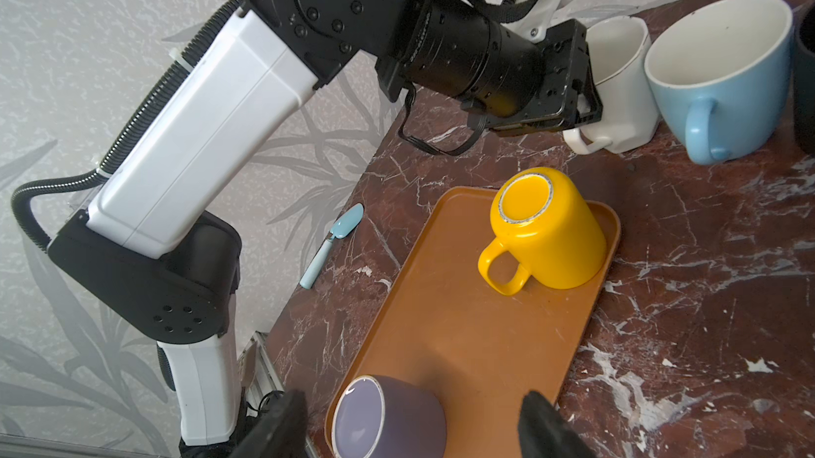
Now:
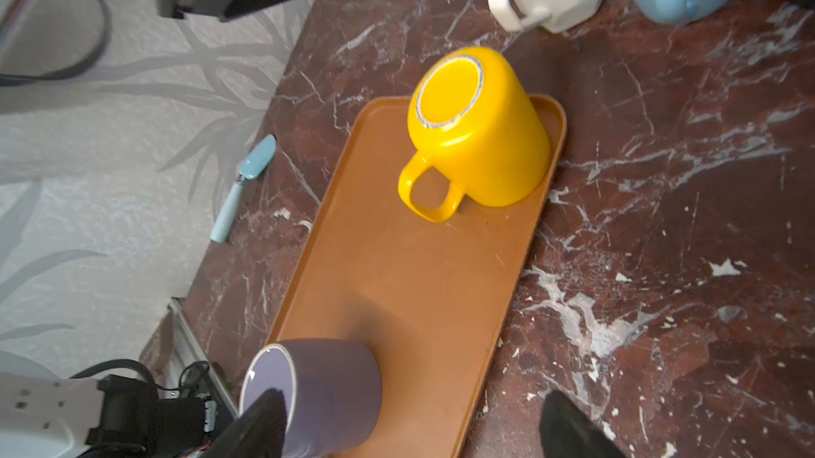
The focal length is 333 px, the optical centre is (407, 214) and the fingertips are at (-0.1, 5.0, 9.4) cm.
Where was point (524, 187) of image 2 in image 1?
[582, 276]
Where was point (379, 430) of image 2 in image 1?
out of view
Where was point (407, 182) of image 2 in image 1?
[486, 261]
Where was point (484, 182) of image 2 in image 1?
[548, 268]
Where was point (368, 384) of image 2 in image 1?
[435, 429]
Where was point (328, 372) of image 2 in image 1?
[405, 409]
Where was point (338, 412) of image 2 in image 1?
[409, 447]
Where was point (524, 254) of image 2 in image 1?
[581, 332]
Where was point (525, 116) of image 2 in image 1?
[585, 224]
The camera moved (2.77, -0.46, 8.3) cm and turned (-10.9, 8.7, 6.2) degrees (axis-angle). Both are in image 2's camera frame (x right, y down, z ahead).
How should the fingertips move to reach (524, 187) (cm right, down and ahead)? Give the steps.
Same point in image 1: (582, 276)
Lens distortion: small
With the camera's turn undone = (582, 276) rotated by (10.9, -8.7, -6.2) degrees = (522, 195)
Parallax in y = 195 - 187 = 8 px, too small to triangulate
Estimated depth ≈ 25.8 cm
Right of the camera ≈ 9.1 cm
Down from the camera ≈ -1.9 cm
From the fingertips = (right, down, depth) - fingertips = (9.1, -1.9, 25.8) - (-0.1, 5.0, 9.4) = (9.2, -6.9, 16.4) cm
Between the fingers? no
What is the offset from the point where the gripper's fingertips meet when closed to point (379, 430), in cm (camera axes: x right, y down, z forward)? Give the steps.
Same point in image 1: out of view, so can't triangulate
Estimated depth ≈ 28.8 cm
Right of the camera ≈ -2.4 cm
Down from the camera ≈ 17.5 cm
From the fingertips = (right, down, depth) - fingertips = (-2.4, 17.5, 28.8) - (-0.1, 5.0, 9.4) = (-2.3, 12.5, 19.4) cm
Between the fingers? no
